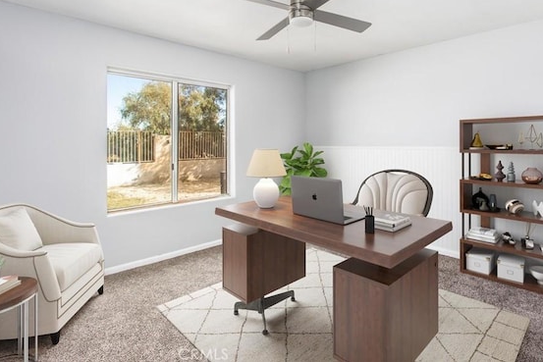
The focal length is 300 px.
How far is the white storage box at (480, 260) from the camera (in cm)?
307.6
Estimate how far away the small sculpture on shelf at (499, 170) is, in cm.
300.0
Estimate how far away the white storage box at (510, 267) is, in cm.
288.7
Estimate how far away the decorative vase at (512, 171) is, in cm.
298.0
